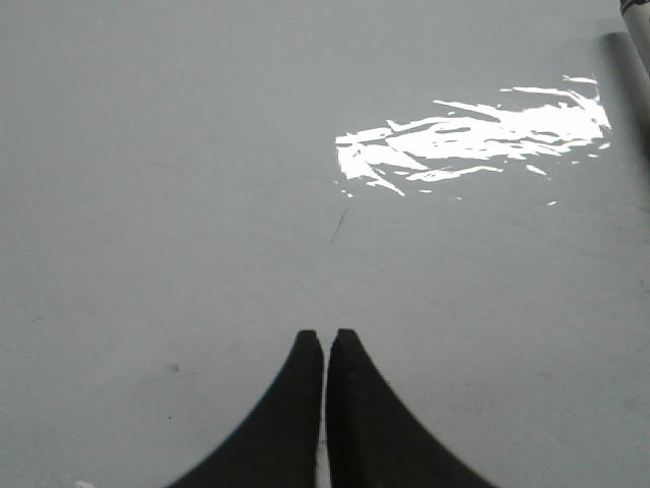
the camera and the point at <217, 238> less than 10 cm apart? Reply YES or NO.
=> NO
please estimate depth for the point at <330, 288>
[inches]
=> Depth: 7.8 in.
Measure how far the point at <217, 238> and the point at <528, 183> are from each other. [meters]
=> 0.132 m
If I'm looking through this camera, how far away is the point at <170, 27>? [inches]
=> The point at <170, 27> sits about 9.8 in away.
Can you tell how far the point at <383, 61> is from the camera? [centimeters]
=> I'd say 23.7 cm.
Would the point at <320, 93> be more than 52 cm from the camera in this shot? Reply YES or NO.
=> NO
